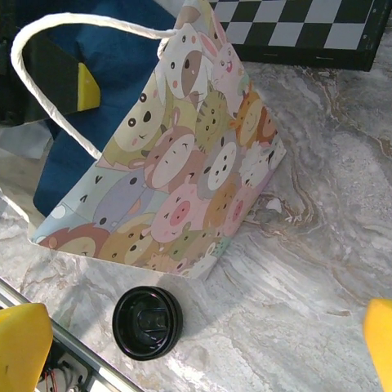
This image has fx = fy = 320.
Could you estimate how far pixel (353, 296) is from the camera?
[A] 35 cm
[B] 14 cm
[C] 22 cm
[D] 9 cm

A

Depth reading at the gift bag @ (187, 179)?
[A] 27 cm
[B] 38 cm

A

If you measured straight from pixel (284, 58) to the gift bag @ (187, 179) with a ruler, what would you get?
[A] 63 cm
[B] 44 cm
[C] 31 cm
[D] 89 cm

C

I need to know if pixel (308, 233) is closer than 30 cm to the camera.
[A] No
[B] Yes

A

Let me know the depth of pixel (106, 58).
[A] 26 cm
[B] 116 cm
[C] 55 cm

A

camera to pixel (116, 70) distance pls
[A] 12 cm
[B] 54 cm
[C] 26 cm

C

